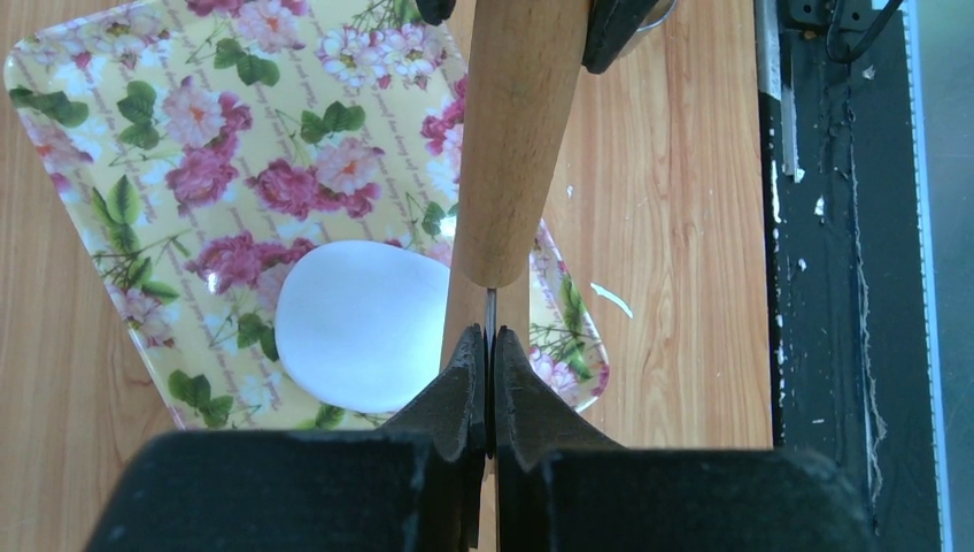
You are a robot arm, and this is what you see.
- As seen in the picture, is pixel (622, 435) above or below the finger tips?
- below
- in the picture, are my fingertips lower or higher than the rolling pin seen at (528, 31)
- lower
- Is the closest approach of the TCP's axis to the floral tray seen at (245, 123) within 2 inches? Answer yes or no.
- no
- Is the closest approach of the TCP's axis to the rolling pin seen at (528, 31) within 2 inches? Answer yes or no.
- no
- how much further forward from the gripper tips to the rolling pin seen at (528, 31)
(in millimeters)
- approx. 10 millimeters
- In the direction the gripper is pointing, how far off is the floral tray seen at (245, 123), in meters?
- approx. 0.148 meters
